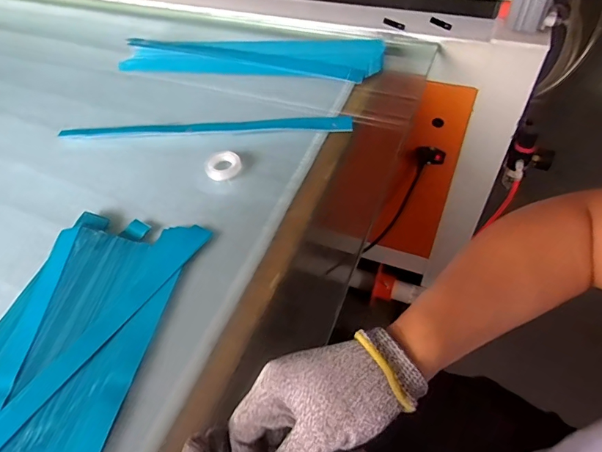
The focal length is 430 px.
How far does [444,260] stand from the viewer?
1.135m

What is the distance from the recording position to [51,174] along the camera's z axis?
1.774ft

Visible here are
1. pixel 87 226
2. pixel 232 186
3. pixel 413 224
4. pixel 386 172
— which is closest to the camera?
pixel 87 226

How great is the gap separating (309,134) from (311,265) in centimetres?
73.7

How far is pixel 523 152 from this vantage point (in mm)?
805

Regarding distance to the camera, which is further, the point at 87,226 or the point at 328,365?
the point at 87,226

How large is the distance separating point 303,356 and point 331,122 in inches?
14.05

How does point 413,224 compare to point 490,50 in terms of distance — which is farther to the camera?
point 413,224

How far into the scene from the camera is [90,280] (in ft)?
1.345

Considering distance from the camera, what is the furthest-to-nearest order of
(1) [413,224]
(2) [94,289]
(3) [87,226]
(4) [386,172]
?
(1) [413,224] > (4) [386,172] > (3) [87,226] > (2) [94,289]

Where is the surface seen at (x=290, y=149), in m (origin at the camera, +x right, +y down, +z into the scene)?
(-0.014, -0.097, 0.539)

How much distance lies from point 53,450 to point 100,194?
0.288 m

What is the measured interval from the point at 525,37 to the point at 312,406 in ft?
2.088

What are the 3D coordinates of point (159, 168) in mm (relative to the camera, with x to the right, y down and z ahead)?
(-178, -72, 533)

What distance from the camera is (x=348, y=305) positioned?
1.188 metres

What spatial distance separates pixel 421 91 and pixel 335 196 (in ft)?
1.102

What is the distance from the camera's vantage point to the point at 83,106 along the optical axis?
24.91 inches

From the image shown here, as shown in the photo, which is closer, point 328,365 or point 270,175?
point 328,365

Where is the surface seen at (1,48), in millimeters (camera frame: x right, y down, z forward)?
(-546, -324, 771)

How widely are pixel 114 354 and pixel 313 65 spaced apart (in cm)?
49.3

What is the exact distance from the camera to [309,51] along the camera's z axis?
2.204 feet

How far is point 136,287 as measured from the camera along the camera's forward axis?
41.0cm

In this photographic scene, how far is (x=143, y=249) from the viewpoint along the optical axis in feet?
1.443
